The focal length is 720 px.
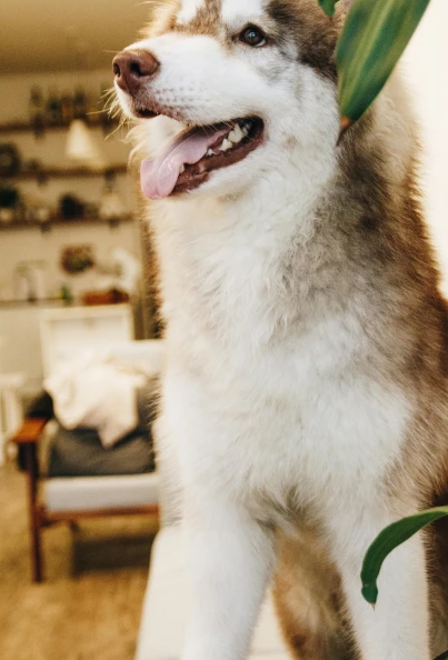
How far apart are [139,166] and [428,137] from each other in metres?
1.57

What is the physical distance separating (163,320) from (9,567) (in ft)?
8.28

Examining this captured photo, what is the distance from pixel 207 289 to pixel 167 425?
0.79 ft

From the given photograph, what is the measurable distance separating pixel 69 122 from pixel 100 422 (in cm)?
519

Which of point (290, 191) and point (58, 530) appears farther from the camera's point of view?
point (58, 530)

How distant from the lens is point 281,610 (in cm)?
123

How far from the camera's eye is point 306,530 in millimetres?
1061

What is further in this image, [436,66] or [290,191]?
[436,66]

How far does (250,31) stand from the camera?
1008mm

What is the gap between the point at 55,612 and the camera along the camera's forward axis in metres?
2.86

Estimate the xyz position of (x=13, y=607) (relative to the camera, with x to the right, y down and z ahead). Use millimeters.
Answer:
(-834, 1101, 2912)

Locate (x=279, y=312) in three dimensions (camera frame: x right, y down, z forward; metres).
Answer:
(0.07, -0.02, 0.94)

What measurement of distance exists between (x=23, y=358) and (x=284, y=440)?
22.2 feet

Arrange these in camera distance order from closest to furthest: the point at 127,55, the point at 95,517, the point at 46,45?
the point at 127,55, the point at 95,517, the point at 46,45

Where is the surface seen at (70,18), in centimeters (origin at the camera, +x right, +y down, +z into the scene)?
(-120, -244, 554)

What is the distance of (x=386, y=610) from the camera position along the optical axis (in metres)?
0.95

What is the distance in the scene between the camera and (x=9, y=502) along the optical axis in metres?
4.15

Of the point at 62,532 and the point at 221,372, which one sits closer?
the point at 221,372

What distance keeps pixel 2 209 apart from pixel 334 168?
6.98 metres

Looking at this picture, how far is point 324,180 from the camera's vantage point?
961mm

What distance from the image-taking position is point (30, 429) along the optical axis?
3047 mm

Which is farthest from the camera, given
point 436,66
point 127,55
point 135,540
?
point 135,540

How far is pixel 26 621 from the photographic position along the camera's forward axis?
110 inches
